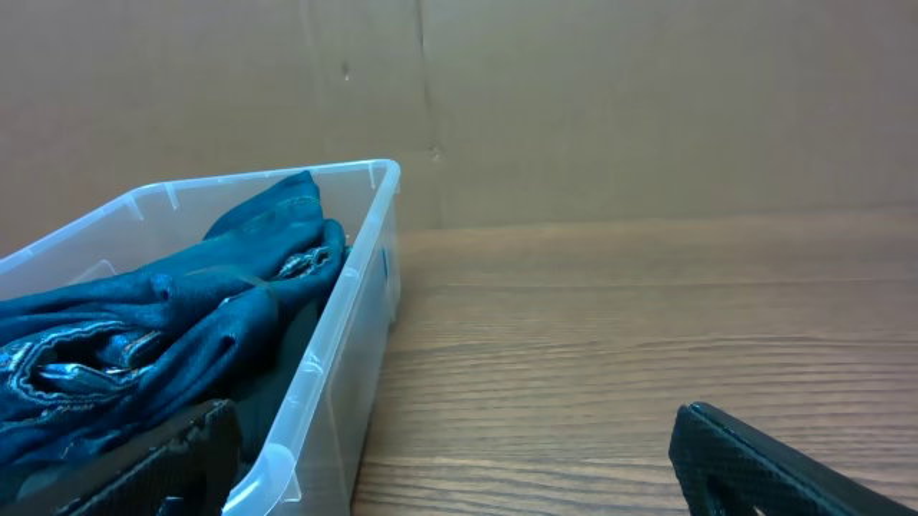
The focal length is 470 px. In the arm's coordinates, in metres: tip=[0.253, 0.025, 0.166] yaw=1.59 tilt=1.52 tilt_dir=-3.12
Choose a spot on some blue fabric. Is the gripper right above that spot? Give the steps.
Blue fabric: at (122, 343)
Spot straight below the gripper: below the image
Offset right in the image ≈ -0.165 m
Offset up in the image ≈ 0.108 m
Image right, in the arm's axes = (cos(yaw), sin(yaw)) = (cos(1.59), sin(1.59)) = (-0.019, 1.000)
Image up, in the arm's axes = (-sin(yaw), cos(yaw)) = (-1.000, -0.019)
Move = offset right · image right + offset up · image up = -0.165 · (-0.019, 1.000) + 0.108 · (-1.000, -0.019) = (-0.105, -0.167) m
New position = tip + move = (0.253, 0.025) + (-0.105, -0.167) = (0.148, -0.142) m
Length of the move = √((-0.105)² + (-0.167)²) = 0.197 m
Lined up (within 0.02 m)? 0.197 ≥ 0.02, so no
